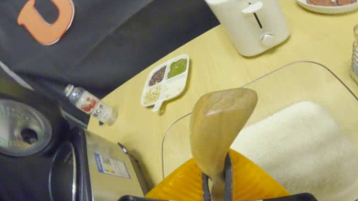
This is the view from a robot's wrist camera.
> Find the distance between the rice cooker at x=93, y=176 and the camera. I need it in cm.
22.7 centimeters.
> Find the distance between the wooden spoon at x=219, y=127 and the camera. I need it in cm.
8.8 centimeters.
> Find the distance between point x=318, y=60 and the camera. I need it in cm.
23.8 centimeters.
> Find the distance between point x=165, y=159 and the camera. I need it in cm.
34.5 centimeters.
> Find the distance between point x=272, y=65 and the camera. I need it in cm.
30.5 centimeters.
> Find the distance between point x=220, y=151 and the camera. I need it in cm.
9.8 centimeters.
